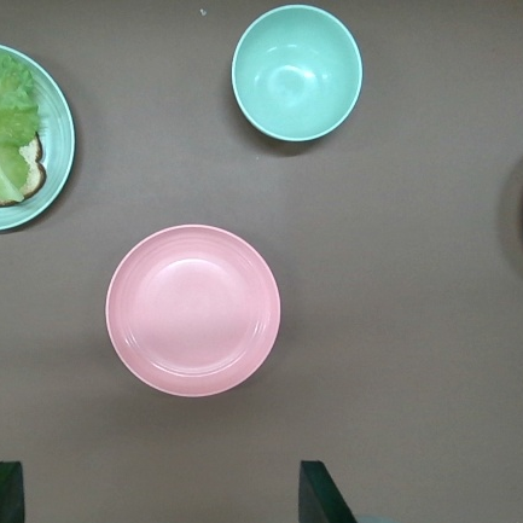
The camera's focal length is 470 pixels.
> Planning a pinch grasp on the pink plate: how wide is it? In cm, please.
The estimated width of the pink plate is 19.6 centimeters.
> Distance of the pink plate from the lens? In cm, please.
Relative to the camera, the pink plate sits at a depth of 55.4 centimeters.
